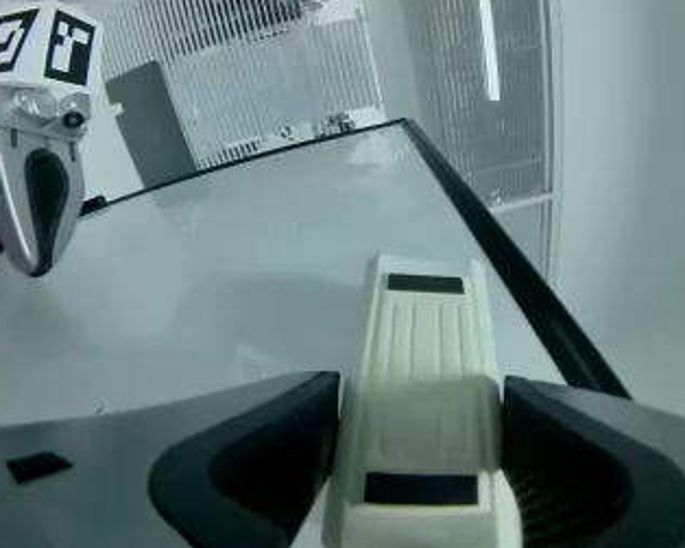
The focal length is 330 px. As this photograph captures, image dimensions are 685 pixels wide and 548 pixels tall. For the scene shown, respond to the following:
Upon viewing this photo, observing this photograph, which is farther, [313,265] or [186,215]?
[186,215]

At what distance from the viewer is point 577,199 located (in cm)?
120.9

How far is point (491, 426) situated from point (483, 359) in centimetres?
2.1

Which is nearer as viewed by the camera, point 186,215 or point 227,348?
point 227,348

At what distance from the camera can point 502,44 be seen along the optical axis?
89.1 centimetres

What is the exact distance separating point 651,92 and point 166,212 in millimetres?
1751

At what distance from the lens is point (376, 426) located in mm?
95

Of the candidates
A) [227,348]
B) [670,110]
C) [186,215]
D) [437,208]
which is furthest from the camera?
[670,110]

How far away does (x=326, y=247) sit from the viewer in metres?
0.252

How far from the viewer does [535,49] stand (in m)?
0.882

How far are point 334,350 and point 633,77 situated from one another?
5.265 feet

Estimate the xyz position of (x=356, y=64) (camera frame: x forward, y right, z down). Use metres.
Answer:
(0.980, 0.020, -0.697)

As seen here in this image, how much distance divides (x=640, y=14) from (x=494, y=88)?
755 millimetres

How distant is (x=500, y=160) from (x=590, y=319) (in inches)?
49.83

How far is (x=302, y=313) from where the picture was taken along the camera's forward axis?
20.5cm

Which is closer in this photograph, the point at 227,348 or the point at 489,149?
the point at 227,348

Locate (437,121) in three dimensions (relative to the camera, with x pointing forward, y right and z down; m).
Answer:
(1.077, 0.329, -0.555)

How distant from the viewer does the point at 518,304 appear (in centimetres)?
15.5

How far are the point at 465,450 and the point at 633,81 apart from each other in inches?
64.03

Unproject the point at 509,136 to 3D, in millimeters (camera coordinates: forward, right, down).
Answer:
(1088, 634, -530)

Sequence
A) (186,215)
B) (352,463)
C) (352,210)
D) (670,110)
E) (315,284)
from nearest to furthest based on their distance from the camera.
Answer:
(352,463)
(315,284)
(352,210)
(186,215)
(670,110)

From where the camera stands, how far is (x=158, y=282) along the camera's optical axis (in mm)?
289

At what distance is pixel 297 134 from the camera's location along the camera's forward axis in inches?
44.57
